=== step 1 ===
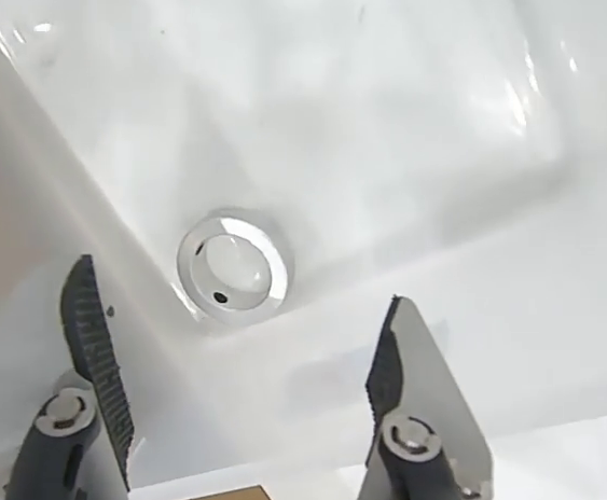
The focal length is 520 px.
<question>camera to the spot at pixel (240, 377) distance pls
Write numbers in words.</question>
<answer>Ten inches.</answer>
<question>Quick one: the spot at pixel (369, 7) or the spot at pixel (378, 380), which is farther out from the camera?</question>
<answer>The spot at pixel (369, 7).</answer>
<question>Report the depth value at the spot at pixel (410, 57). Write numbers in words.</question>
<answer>Seven inches.</answer>
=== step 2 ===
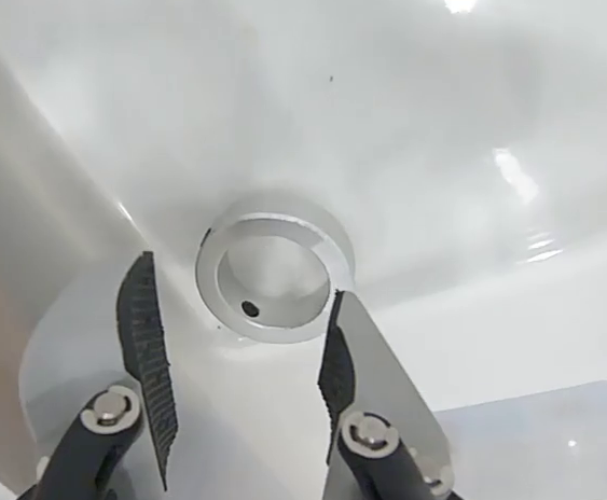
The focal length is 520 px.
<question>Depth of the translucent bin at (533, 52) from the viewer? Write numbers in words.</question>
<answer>Five inches.</answer>
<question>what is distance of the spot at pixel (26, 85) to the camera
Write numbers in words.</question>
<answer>Six inches.</answer>
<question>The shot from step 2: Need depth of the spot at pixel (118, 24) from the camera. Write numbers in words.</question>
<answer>Five inches.</answer>
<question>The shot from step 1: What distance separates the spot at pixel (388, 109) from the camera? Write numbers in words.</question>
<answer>Eight inches.</answer>
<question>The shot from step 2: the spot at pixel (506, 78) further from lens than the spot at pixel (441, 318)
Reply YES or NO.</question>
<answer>NO.</answer>
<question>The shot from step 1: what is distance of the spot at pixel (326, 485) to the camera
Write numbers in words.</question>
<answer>Eleven inches.</answer>
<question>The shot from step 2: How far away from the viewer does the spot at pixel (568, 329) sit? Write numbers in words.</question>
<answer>Seven inches.</answer>
